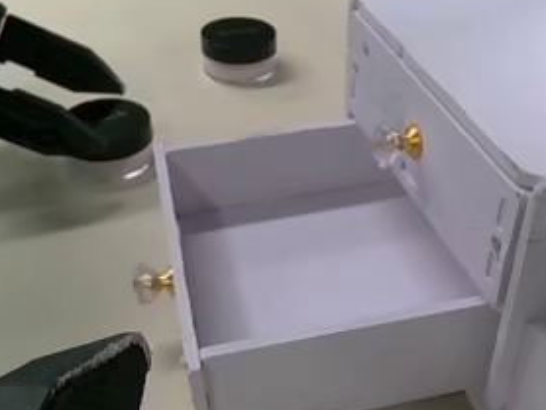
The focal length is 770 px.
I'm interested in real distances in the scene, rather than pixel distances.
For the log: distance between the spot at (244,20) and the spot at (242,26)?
approx. 11 millimeters
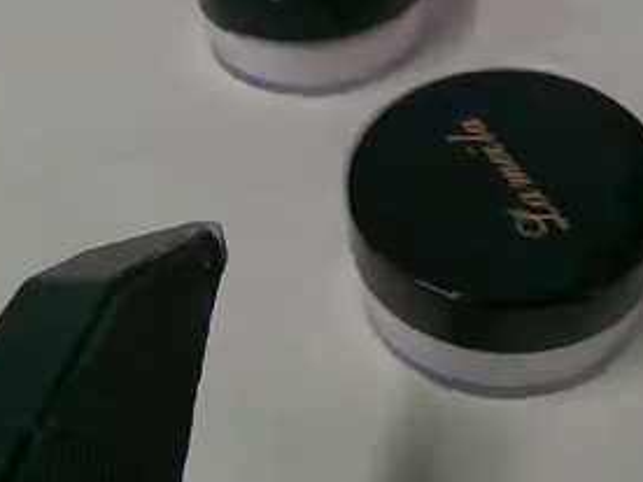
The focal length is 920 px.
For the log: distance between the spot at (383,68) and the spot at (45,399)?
approx. 164 millimeters
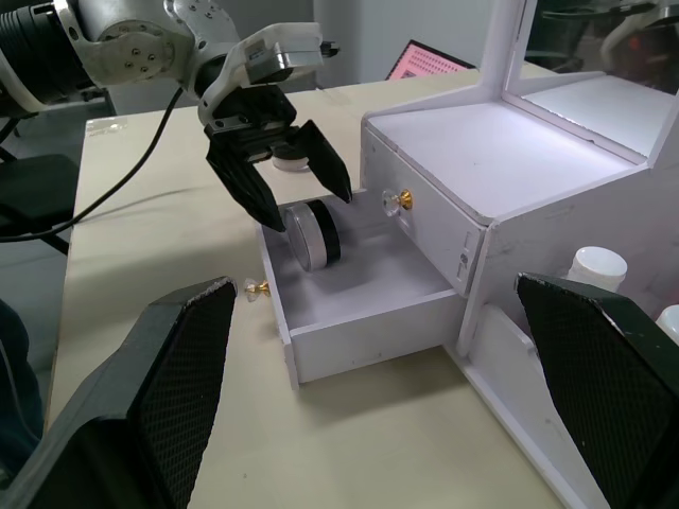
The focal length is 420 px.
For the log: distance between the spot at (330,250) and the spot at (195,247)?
approx. 151 millimeters
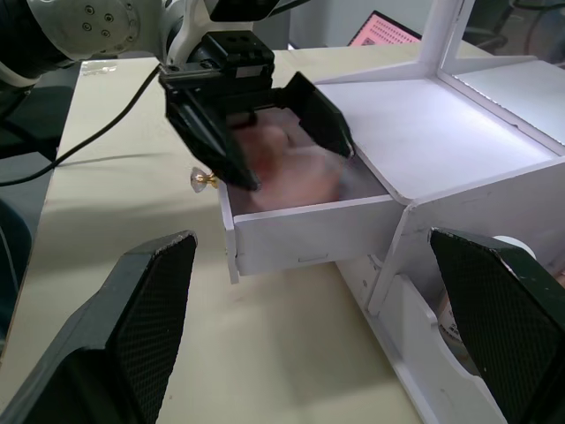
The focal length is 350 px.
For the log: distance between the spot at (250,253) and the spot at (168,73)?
approx. 110 millimeters
